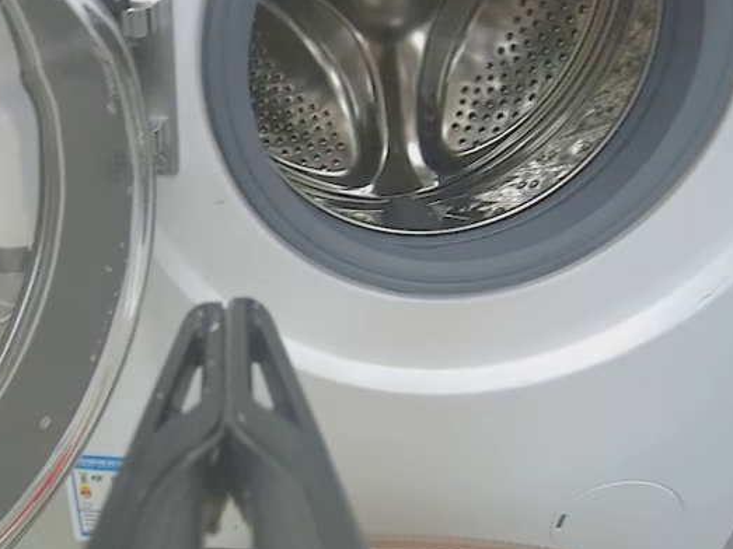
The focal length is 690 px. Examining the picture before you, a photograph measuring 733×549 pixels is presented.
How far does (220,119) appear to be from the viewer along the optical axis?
18.19 inches

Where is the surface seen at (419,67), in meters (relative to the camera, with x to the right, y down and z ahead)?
(0.059, -0.245, 0.842)

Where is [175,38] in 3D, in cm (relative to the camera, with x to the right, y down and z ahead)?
(-12.4, -15.3, 43.2)

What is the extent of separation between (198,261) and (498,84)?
503 millimetres

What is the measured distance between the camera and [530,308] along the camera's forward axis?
0.557 m

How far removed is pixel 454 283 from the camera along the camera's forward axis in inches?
21.25

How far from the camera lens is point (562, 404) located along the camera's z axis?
58.3cm

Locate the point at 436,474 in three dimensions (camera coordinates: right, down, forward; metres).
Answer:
(0.057, 0.173, 0.613)

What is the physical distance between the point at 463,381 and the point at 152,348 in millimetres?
248

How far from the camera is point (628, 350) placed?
0.561 metres

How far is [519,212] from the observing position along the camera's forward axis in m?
0.561

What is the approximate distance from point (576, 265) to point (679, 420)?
0.554 ft

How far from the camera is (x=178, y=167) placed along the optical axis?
474 millimetres

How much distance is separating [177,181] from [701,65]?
0.352 metres

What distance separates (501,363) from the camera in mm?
575

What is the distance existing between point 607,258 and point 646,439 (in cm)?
17.0

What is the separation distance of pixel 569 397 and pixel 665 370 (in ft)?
0.239

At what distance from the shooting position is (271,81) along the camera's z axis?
0.811 meters
